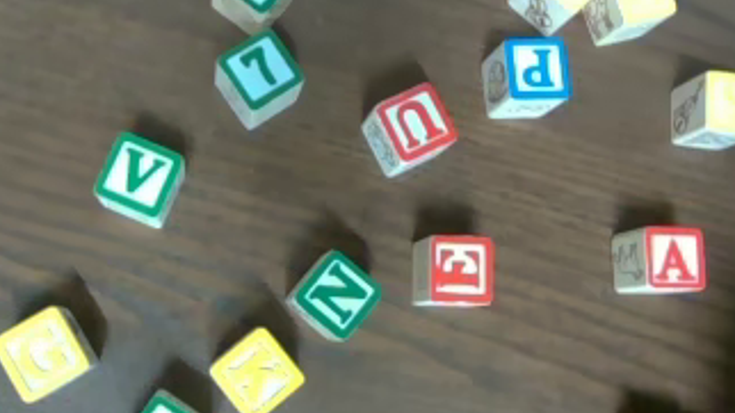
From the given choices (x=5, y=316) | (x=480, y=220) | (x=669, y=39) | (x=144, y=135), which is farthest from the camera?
(x=669, y=39)

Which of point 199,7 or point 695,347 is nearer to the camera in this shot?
point 199,7

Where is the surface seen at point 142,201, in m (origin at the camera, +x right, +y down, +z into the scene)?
(-0.097, -0.002, 0.311)

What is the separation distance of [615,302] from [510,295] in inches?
2.17

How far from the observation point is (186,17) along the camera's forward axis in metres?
0.361

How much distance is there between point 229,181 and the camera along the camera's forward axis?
1.154ft

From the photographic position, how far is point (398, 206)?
367 mm

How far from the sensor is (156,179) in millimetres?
314

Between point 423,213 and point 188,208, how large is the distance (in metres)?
0.114

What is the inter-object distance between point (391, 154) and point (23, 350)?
0.181 meters

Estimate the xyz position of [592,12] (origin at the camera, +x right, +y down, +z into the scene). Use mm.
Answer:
(115, -100, 400)

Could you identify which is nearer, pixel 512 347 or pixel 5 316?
pixel 5 316

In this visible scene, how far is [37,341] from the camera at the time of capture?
29.1 cm

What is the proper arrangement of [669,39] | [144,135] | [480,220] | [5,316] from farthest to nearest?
[669,39] → [480,220] → [144,135] → [5,316]

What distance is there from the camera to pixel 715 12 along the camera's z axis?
42.6cm

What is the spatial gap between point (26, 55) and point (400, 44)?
7.21 inches

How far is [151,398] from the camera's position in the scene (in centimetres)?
32.6

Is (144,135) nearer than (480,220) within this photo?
Yes

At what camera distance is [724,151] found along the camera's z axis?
0.412 meters

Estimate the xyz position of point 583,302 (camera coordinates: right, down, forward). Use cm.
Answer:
(10.6, 4.8, 37.9)

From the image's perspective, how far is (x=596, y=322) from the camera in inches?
14.92

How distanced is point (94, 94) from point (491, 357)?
229mm

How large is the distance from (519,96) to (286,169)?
0.115 metres
